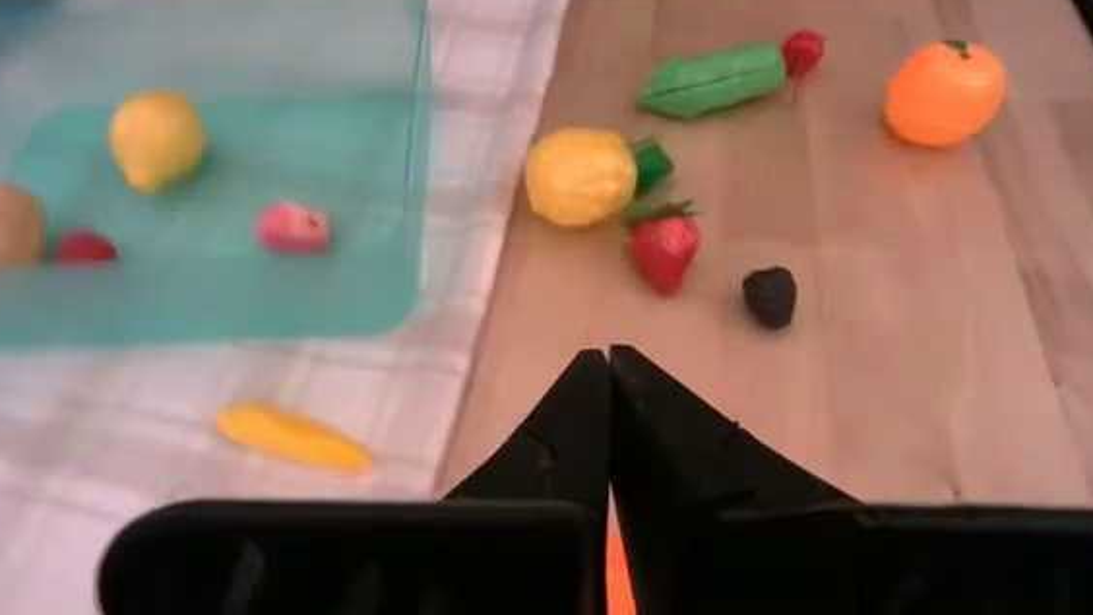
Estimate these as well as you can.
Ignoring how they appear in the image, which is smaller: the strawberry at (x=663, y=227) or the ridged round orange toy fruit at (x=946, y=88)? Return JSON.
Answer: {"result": "strawberry"}
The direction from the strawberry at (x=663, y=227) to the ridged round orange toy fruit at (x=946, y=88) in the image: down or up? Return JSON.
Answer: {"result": "up"}
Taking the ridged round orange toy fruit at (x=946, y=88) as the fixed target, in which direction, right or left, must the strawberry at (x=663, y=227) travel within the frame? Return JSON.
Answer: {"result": "right"}
